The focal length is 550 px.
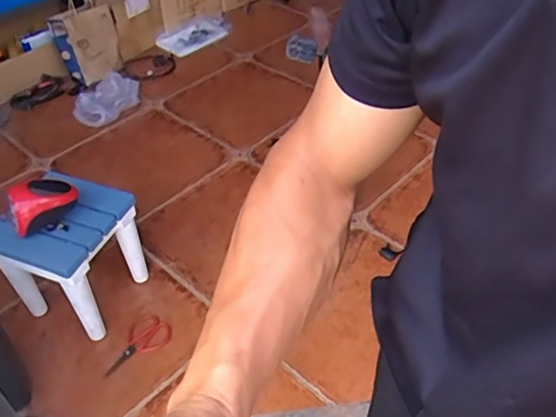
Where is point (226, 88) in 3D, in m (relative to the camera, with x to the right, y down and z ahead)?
(-0.200, -0.462, 2.115)

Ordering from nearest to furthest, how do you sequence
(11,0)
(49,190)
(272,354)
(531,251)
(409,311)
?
(531,251), (272,354), (409,311), (49,190), (11,0)

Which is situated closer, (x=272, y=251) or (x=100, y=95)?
(x=272, y=251)

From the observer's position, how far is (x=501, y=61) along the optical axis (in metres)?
0.245

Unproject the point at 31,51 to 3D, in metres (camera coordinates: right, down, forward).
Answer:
(-0.870, -0.552, 1.931)

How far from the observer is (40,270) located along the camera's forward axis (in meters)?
1.162

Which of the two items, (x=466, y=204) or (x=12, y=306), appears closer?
(x=466, y=204)

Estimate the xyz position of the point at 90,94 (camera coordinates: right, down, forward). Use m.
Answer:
(-0.683, -0.415, 1.998)

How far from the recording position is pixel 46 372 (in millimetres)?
1264

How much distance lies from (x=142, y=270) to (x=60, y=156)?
61.4 centimetres

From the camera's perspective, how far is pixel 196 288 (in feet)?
4.710

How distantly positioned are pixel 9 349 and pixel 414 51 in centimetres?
124.8

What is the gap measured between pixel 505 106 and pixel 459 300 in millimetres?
157

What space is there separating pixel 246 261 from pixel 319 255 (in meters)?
0.053

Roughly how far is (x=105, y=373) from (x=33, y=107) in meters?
1.124

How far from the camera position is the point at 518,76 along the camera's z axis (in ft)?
0.795

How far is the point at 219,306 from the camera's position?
37.7 cm

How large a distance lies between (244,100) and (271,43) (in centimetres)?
40.5

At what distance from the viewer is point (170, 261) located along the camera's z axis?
1.474m

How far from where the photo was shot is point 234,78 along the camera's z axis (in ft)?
7.070

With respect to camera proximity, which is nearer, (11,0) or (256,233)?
(256,233)

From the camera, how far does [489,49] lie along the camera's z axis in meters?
0.249

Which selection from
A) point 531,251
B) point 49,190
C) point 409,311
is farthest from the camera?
point 49,190
